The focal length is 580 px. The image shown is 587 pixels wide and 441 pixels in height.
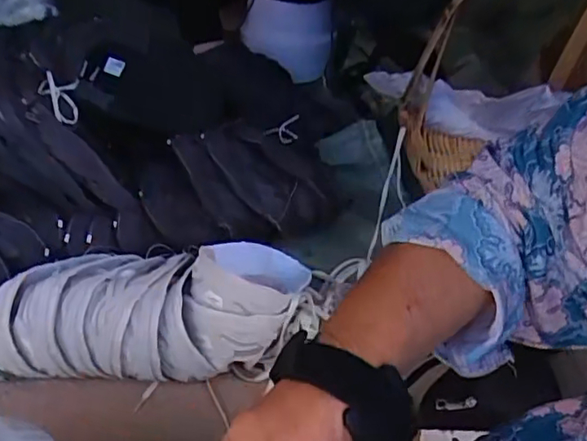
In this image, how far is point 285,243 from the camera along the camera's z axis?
878 millimetres

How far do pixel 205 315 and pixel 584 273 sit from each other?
48.5cm

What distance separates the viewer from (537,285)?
29.8cm

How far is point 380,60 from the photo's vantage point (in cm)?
130.4

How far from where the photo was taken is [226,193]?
32.62 inches

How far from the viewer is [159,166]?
2.696 ft

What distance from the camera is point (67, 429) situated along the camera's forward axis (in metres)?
0.711

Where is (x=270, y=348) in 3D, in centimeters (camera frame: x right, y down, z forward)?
(-3.0, 16.2, 73.3)

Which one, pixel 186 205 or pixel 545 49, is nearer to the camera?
pixel 186 205

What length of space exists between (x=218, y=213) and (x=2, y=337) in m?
0.324

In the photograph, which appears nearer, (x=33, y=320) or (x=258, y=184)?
(x=33, y=320)

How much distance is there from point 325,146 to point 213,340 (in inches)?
16.16

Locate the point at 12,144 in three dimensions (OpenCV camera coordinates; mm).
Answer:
(-341, -92, 683)

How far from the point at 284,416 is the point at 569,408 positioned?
0.672ft

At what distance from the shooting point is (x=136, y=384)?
2.317ft

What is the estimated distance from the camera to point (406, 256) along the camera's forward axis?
292mm

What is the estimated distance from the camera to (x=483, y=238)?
284 millimetres

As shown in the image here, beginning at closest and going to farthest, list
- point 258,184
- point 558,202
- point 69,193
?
point 558,202, point 69,193, point 258,184

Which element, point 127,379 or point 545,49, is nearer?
point 127,379

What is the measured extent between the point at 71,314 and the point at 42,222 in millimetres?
187

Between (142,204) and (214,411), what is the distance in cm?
28.6

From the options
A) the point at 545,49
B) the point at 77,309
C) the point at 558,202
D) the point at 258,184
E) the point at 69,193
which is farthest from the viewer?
the point at 545,49

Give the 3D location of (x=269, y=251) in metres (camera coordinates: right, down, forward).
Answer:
(-0.035, 0.044, 0.828)
